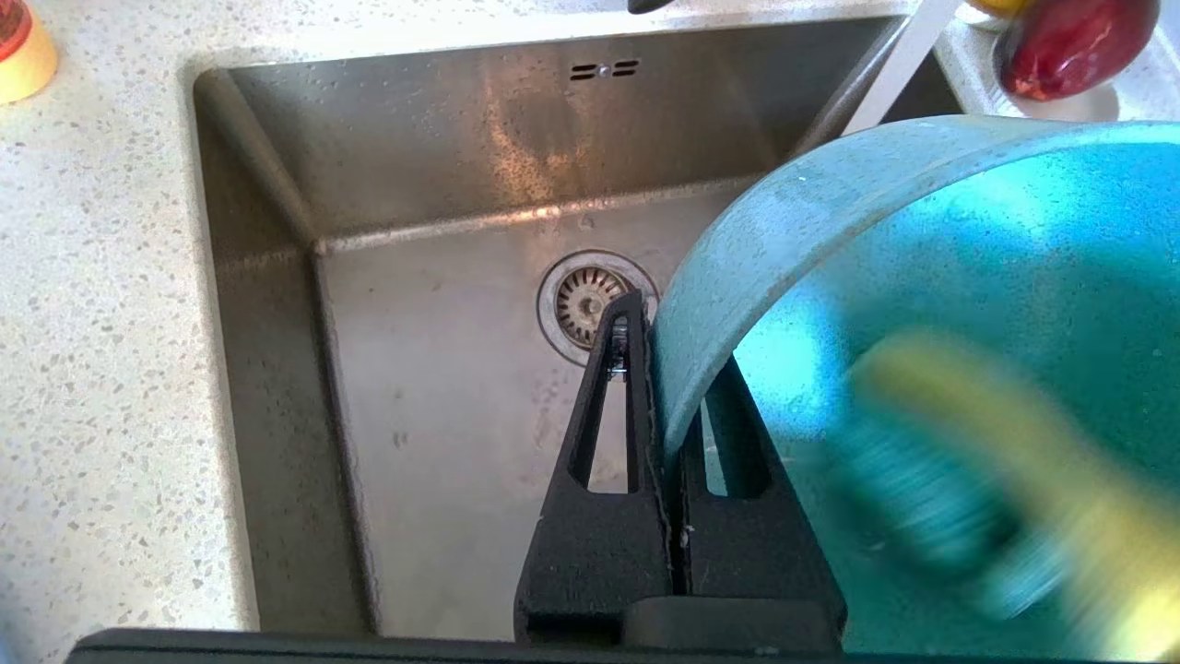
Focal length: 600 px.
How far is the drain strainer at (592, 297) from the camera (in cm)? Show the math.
True span ≈ 11.0 cm
Edges: (544, 332), (637, 266)
Span in pixels = √((637 - 544)² + (332 - 266)²) = 114 px
Distance = focal length · true span / span in pixels = 600 · 11.0 / 114 = 57.9 cm
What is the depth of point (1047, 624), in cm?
14.3
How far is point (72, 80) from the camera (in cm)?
30.7
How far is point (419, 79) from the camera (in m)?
0.382
